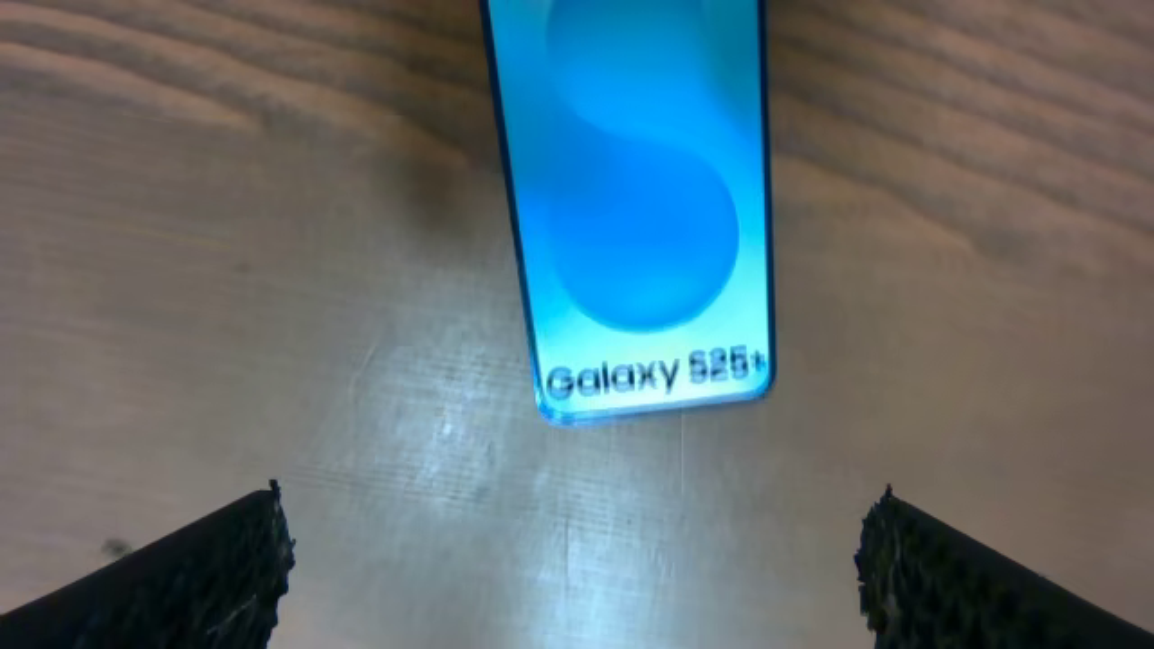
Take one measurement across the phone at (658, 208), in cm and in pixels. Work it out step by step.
True span: about 7.5 cm
Endpoints: (511, 212), (770, 205)
Apparent span = sqrt((770 - 511)^2 + (212 - 205)^2) = 259 px
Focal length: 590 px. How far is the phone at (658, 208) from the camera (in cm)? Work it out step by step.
Depth = focal length * true span / apparent span = 590 * 7.5 / 259 = 17.1 cm
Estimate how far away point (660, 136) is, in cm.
16.2
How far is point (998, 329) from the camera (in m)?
0.191
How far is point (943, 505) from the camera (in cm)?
20.8
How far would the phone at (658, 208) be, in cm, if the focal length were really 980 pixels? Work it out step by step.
Depth = focal length * true span / apparent span = 980 * 7.5 / 259 = 28.4 cm
